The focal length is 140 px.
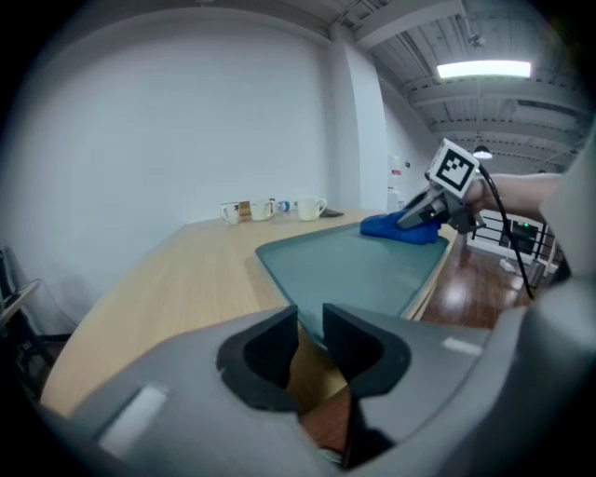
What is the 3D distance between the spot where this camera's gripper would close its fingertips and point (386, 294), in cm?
9.6

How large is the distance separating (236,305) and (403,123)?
3037mm

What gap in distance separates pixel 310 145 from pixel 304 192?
0.376 meters

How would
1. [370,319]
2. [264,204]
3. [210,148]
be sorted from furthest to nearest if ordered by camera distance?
[210,148] → [264,204] → [370,319]

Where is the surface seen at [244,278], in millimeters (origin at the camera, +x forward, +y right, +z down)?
(192, -83, 61)

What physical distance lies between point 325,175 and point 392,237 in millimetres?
970

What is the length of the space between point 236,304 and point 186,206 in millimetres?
880

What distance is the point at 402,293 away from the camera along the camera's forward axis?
139 millimetres

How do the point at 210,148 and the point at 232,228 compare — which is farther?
the point at 210,148

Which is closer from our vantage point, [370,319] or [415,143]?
[370,319]

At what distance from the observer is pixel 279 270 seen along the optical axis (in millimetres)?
200

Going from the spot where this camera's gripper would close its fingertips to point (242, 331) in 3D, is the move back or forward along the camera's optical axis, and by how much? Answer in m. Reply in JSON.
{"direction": "back", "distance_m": 0.046}

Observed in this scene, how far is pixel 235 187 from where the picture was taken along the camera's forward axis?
820mm

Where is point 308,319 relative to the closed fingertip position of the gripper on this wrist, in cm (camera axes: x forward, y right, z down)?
(1.7, -0.1, 2.9)

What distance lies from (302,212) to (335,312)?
1.463 ft

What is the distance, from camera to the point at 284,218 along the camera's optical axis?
60.0cm

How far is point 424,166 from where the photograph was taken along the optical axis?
2206mm

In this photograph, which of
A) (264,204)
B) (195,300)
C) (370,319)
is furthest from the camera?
(264,204)

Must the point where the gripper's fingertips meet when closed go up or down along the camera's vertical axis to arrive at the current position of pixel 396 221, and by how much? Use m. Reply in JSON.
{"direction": "up", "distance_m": 0.085}

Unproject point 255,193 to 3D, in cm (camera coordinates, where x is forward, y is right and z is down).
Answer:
(89.2, -30.7, -28.9)

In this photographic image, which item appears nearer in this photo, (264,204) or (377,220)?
(377,220)

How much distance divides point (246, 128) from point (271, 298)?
1.027m

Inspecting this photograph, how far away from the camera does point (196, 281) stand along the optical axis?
178 mm

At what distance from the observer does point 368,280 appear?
0.163 meters

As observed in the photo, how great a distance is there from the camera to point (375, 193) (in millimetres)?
1090

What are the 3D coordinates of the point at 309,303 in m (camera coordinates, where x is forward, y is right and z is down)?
(0.142, 0.009, 0.072)

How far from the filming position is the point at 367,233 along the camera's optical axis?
31.6cm
